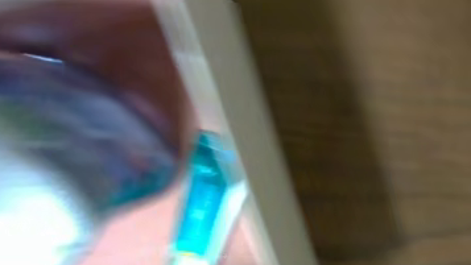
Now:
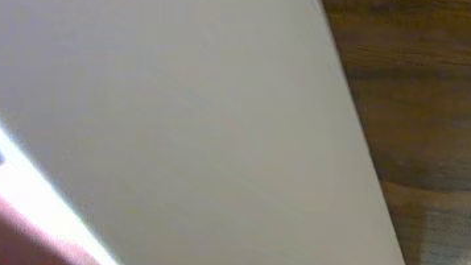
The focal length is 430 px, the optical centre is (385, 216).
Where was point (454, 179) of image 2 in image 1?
[346, 254]
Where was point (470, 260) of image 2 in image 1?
out of view
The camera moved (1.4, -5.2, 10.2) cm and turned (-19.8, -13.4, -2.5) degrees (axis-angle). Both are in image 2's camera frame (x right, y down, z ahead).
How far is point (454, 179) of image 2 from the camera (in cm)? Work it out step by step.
Match in image 1: (346, 254)
Lens distortion: small
Without the rotation = (346, 254) rotated by (19.8, 13.4, 2.5) degrees = (450, 102)
Shift in y = 102 − 179 = -77 px
Pixels from centre = 102 − 216 = -114 px
Depth = (focal length × move down − pixels from centre × move ahead) ÷ shift = (430 × (-5.2) − (-114) × 10.2) ÷ (-77) = (-2236 − (-1162.8)) ÷ (-77) = -1073.2 ÷ (-77) = 13.9 cm
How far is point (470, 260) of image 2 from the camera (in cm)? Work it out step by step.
Match in image 1: out of view, so can't triangulate
Estimated depth ≈ 16.2 cm
